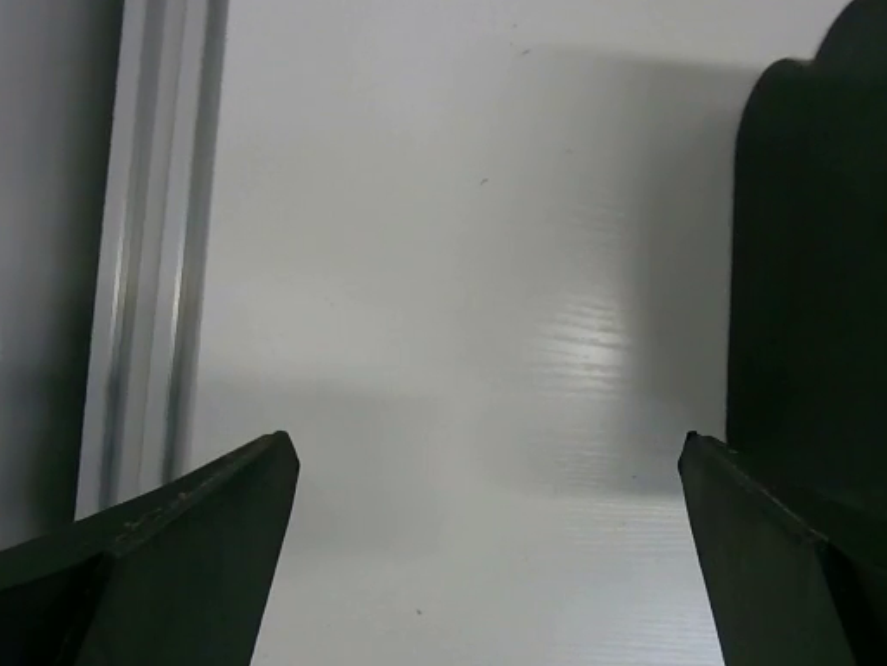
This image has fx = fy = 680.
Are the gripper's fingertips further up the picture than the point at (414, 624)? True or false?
True
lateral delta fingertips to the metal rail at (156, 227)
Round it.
15 centimetres left
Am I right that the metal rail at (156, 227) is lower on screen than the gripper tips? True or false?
False
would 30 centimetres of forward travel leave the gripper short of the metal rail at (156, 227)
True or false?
False
